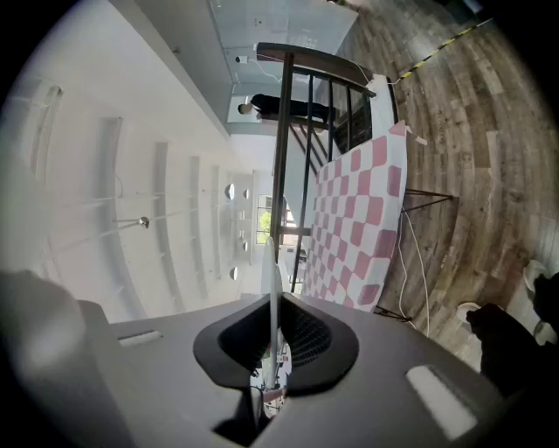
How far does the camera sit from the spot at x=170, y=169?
262.9cm, roughly.

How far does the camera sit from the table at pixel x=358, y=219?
42.0cm, roughly.

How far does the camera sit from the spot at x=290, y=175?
230.9cm, roughly.

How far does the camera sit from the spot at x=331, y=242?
61.0cm, roughly.

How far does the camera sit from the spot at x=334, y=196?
59.4cm, roughly.

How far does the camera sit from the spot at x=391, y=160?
27.3cm, roughly.

